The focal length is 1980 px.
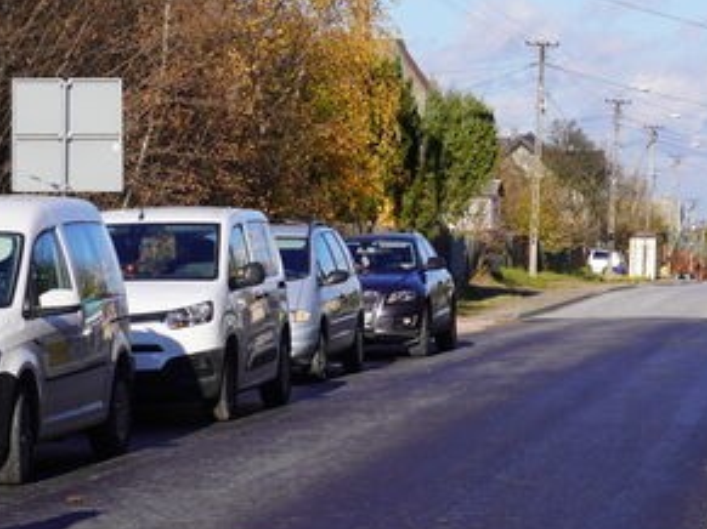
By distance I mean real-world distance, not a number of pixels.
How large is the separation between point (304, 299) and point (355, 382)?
1413 mm

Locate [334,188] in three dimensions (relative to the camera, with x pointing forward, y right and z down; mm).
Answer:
(38865, -377, -1497)

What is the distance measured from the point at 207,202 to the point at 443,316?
405cm

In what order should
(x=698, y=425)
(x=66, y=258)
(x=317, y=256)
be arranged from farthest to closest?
(x=317, y=256) → (x=698, y=425) → (x=66, y=258)

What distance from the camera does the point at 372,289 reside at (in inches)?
1114

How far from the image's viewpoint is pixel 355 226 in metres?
43.7

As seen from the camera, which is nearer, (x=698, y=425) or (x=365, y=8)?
(x=698, y=425)

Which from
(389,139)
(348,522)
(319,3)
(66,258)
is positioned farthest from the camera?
(389,139)

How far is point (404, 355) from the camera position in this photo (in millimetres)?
29752

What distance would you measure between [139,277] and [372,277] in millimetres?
10195

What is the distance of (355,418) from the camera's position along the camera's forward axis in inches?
736

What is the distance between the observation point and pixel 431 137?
5444cm

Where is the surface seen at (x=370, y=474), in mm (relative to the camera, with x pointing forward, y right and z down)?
(14274, 123, 1517)

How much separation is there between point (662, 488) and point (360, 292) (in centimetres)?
1210

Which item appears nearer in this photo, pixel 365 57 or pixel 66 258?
pixel 66 258

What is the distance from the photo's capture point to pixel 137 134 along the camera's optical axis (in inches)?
1156

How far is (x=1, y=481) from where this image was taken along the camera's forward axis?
1368cm

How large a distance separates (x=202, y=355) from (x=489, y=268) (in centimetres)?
5602

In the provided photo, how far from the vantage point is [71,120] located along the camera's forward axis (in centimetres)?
2359

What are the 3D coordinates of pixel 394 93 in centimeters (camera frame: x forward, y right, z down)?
(4459, 93, -385)

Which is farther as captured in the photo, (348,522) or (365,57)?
(365,57)

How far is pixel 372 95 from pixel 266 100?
778 cm

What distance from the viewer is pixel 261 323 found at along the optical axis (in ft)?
64.0
